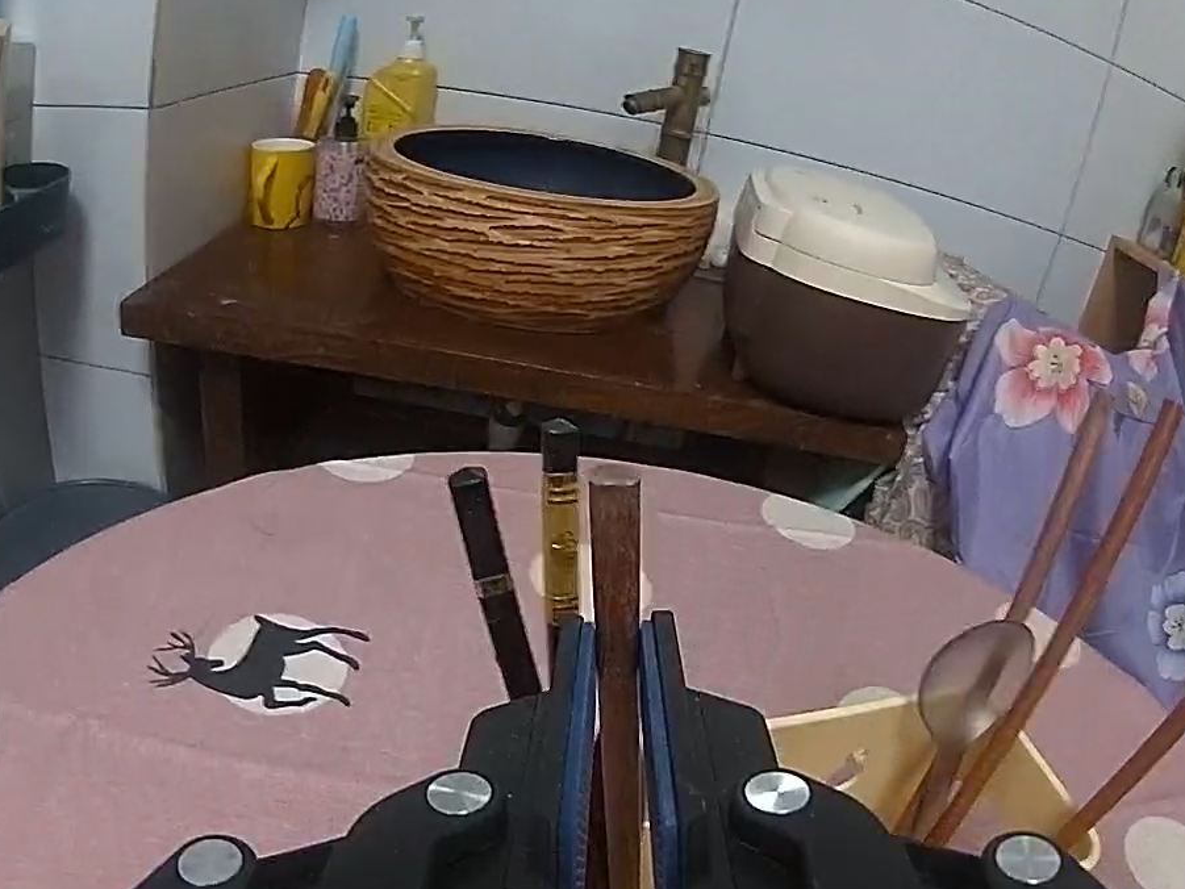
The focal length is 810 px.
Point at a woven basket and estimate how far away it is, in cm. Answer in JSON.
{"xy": [501, 253], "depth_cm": 70.6}
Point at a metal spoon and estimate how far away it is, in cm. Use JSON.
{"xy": [969, 680], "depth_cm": 19.7}
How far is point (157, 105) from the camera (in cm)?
66.3
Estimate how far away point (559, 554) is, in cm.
15.8
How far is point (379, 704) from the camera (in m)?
0.358
